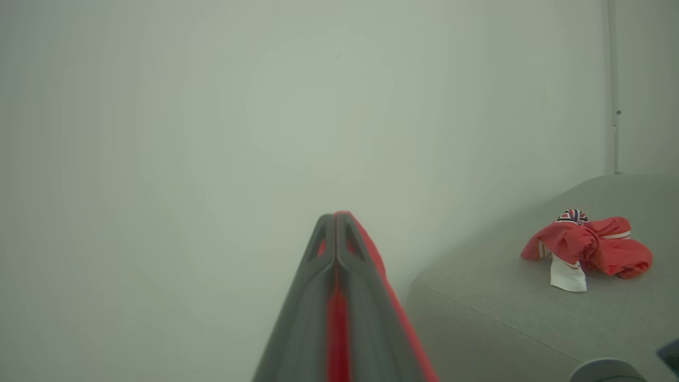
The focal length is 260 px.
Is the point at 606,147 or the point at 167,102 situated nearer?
the point at 167,102

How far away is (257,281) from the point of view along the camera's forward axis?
1.961ft

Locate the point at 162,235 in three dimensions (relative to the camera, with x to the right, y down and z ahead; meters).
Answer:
(-0.350, 0.067, 0.499)

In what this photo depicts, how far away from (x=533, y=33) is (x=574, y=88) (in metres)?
0.398

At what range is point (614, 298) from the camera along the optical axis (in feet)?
1.347

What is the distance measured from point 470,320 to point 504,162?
676 mm

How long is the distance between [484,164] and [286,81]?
710 millimetres

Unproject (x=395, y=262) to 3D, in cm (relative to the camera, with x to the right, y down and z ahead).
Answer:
(16.6, 18.4, 78.5)

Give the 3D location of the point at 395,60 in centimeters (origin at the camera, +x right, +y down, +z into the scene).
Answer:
(14.5, -37.2, 67.9)

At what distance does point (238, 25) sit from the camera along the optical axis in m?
0.510

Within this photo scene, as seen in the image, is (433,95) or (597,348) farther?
(433,95)

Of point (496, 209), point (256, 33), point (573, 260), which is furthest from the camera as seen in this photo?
point (496, 209)

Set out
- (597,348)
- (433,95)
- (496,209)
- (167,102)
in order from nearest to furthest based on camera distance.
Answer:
1. (597,348)
2. (167,102)
3. (433,95)
4. (496,209)

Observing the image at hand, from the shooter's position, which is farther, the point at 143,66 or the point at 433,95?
the point at 433,95

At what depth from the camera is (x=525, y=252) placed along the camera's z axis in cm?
56.3

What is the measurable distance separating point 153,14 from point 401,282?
871mm

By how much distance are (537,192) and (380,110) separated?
0.853 m

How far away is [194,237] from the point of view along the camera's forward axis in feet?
1.726

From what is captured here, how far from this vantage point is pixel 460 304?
53.3cm

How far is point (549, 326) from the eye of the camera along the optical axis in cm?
41.1

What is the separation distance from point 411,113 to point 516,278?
483 mm

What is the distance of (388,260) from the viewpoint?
772 mm

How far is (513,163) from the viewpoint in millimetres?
966
